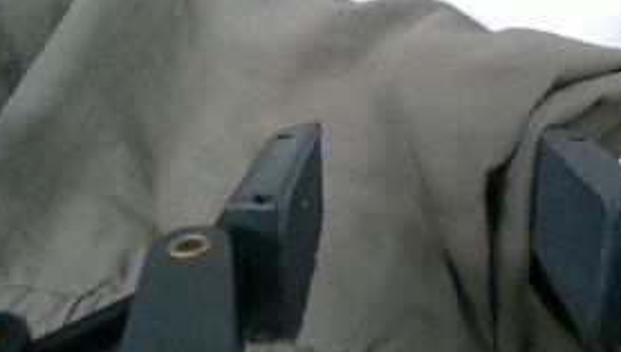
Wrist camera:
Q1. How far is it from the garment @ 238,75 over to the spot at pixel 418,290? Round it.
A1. 0.11 meters

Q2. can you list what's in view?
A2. there's a dark gripper with two fingers and a big piece of wrinkled olive-grey cloth.

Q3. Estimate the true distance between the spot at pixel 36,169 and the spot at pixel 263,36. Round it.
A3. 0.09 meters

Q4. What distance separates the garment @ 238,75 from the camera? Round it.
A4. 0.18 meters

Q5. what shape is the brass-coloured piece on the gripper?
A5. it's a round ring with a hole in the middle.

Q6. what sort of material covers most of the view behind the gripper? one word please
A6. fabric

